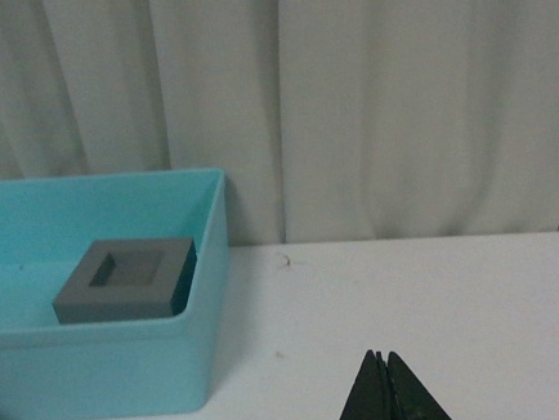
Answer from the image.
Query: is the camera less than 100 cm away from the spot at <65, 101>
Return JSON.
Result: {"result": true}
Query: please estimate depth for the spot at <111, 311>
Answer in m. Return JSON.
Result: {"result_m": 0.388}
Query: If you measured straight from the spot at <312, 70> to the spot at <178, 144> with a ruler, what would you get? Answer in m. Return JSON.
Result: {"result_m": 0.155}
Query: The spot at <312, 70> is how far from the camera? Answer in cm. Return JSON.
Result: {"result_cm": 47.6}
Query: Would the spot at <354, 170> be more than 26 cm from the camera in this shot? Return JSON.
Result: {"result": true}
